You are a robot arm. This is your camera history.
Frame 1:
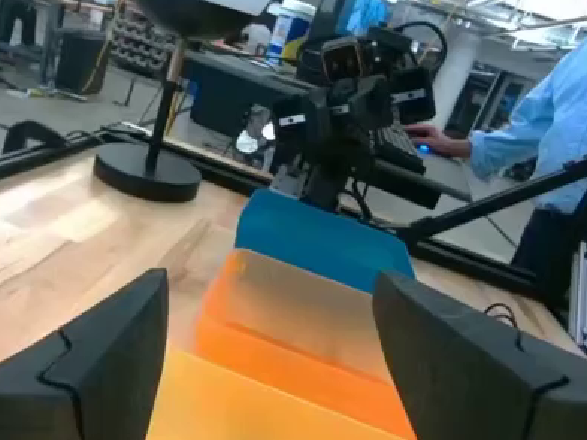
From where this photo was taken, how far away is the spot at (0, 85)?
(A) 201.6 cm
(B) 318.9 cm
B
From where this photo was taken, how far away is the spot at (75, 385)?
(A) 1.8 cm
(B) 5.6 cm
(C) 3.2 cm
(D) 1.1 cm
B
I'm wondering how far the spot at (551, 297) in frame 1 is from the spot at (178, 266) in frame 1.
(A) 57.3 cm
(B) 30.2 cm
A
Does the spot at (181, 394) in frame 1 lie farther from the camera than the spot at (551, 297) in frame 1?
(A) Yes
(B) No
B
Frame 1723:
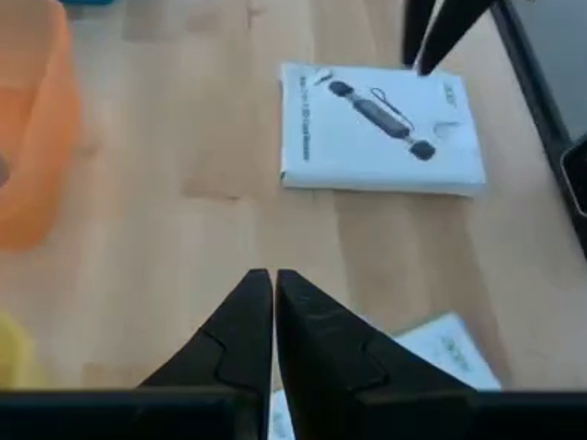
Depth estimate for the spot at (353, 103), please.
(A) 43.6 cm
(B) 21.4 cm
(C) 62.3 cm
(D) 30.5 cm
D
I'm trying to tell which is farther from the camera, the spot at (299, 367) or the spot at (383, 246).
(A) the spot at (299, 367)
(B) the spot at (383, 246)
B
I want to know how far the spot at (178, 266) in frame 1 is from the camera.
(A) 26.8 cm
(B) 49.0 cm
B
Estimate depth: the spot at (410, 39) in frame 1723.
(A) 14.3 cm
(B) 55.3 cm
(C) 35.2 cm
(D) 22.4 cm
D
